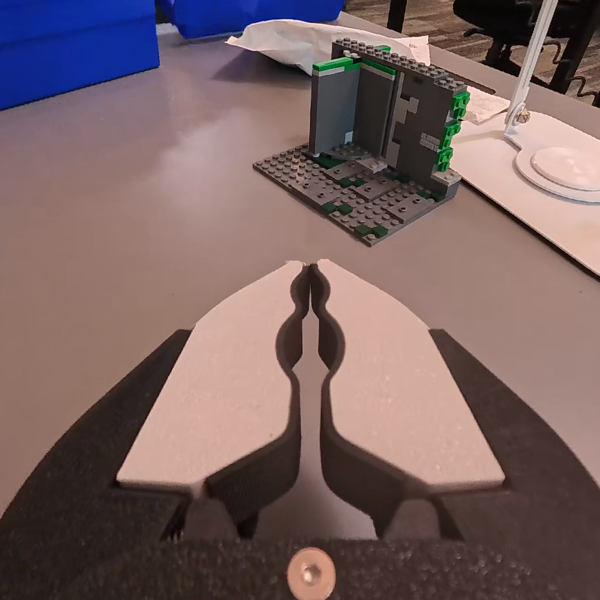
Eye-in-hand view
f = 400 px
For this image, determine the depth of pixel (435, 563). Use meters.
0.051 m
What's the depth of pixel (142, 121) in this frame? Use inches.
14.8 in
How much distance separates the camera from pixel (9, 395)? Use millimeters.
186 mm
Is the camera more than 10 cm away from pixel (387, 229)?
yes
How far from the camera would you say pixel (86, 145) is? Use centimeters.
34.2 cm
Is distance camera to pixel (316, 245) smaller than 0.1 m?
no
